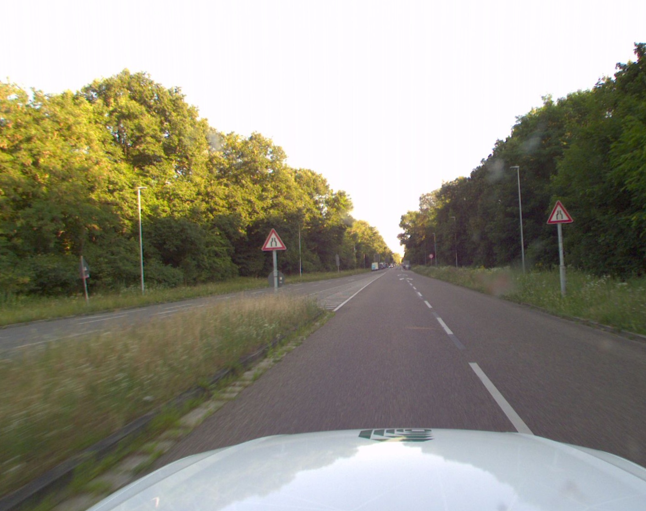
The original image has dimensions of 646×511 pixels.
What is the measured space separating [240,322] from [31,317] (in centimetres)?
1680

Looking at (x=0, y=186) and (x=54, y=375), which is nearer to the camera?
(x=54, y=375)

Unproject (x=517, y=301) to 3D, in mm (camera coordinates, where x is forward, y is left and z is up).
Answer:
(16369, -7626, -1766)

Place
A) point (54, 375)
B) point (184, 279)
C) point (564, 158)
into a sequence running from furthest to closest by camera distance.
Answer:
1. point (184, 279)
2. point (564, 158)
3. point (54, 375)

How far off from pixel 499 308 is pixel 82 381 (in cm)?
1262

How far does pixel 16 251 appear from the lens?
32832 millimetres

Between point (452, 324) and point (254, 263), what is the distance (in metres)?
51.2

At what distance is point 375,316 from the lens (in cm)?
1321

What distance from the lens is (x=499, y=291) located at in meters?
18.9

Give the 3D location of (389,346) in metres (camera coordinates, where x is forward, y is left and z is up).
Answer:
(8.26, -1.28, -1.69)

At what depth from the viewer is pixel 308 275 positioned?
72846mm

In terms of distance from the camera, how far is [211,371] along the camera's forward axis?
608cm

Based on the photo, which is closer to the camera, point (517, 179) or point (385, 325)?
point (385, 325)

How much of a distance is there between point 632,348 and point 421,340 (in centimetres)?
381

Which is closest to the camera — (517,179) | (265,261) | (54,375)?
(54,375)

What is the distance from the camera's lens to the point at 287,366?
6.98 m

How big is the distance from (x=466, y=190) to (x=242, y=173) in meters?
32.4

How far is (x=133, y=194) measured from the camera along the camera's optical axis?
41.8 metres

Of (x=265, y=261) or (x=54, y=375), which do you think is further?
(x=265, y=261)

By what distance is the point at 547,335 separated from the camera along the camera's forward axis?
876 centimetres

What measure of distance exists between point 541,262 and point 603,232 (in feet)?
37.8

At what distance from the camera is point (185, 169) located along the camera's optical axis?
58.1 metres

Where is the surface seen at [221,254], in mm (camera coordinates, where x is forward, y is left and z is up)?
(49015, 10249, 35)
